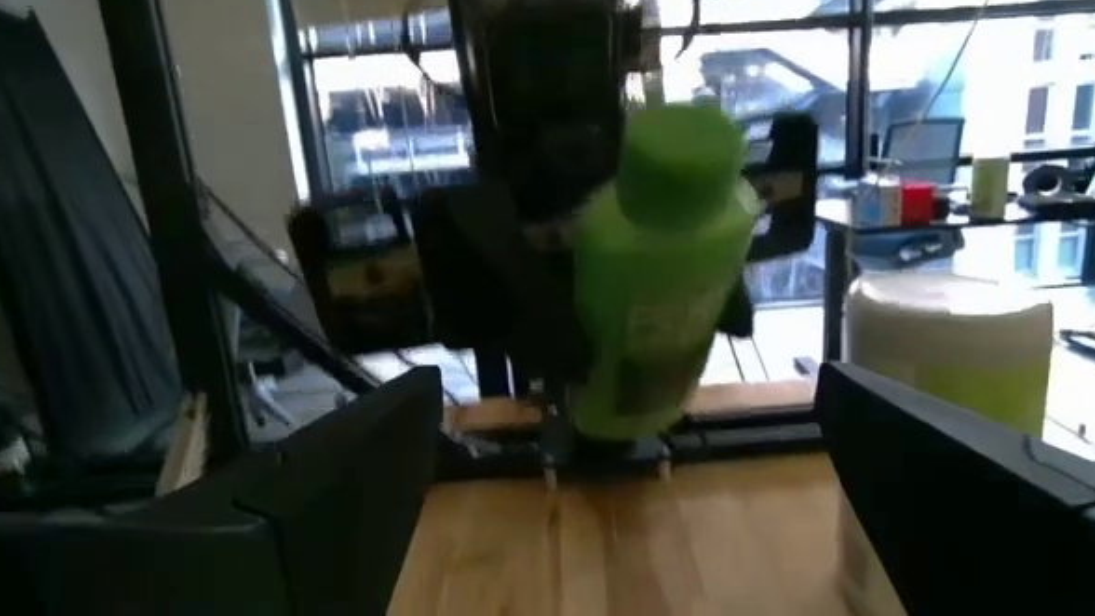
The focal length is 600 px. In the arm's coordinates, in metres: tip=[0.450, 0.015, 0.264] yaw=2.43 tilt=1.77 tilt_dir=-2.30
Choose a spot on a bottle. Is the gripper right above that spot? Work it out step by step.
Bottle: pixel (663, 281)
Where the gripper would land: (641, 381)
Error right in the image ≈ 0.006 m
Error up in the image ≈ 0.009 m
Image right, in the arm's axes = (cos(yaw), sin(yaw)) = (cos(2.43), sin(2.43)) = (-0.757, 0.653)
Image up, in the arm's axes = (-sin(yaw), cos(yaw)) = (-0.653, -0.757)
Move = error right × image right + error up × image up = 0.006 × (-0.757, 0.653) + 0.009 × (-0.653, -0.757) = (-0.010, -0.003) m
Goal = tip + move = (0.450, 0.015) + (-0.010, -0.003) = (0.440, 0.012) m
Length of the move = √((-0.010)² + (-0.003)²) = 0.010 m
Lined up (within 0.02 m)? 0.010 < 0.02, so yes
